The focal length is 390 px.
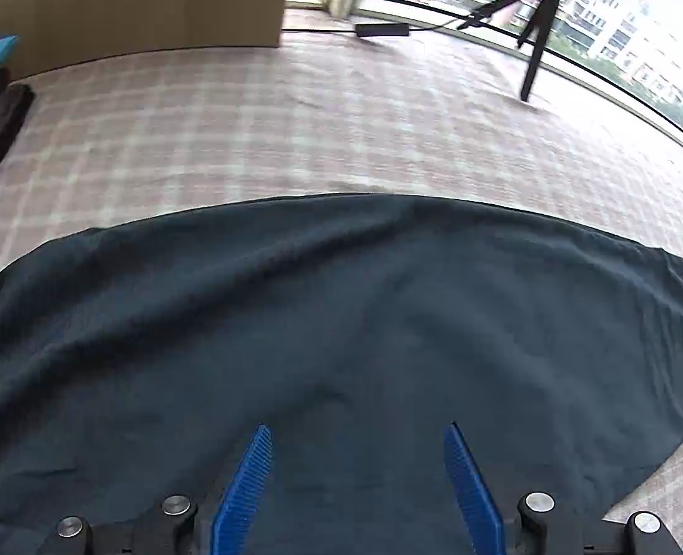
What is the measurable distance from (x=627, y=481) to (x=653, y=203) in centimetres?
44.0

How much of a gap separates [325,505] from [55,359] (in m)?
0.186

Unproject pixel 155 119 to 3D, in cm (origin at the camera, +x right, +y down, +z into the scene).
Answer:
(-17.6, -15.5, 31.1)

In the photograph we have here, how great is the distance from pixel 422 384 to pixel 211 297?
0.471 feet

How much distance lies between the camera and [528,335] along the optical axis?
0.262 m

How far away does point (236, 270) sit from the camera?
0.235 meters

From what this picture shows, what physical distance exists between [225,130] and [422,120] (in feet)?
0.651

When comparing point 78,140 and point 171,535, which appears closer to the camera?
point 171,535

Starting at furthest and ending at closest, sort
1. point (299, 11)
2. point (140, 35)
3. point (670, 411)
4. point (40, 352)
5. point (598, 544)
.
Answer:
point (299, 11)
point (140, 35)
point (670, 411)
point (40, 352)
point (598, 544)

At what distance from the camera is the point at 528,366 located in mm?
249

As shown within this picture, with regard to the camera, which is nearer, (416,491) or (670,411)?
(416,491)

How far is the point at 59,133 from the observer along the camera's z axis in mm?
289

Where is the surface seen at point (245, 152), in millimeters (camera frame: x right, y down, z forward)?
(-82, -108, 307)

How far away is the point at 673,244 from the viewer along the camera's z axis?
0.406 metres

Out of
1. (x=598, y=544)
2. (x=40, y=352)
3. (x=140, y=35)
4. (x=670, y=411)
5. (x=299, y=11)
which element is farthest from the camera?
(x=299, y=11)

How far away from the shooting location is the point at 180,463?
0.182 m

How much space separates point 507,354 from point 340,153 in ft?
0.708

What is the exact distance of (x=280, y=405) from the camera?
8.23 inches

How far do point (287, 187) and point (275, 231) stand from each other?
0.199 ft

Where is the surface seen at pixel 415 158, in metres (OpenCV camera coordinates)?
(0.067, -0.113, 0.340)

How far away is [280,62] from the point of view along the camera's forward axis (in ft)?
1.251

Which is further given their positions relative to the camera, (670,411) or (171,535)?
(670,411)

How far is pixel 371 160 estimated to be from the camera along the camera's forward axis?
32.7 cm
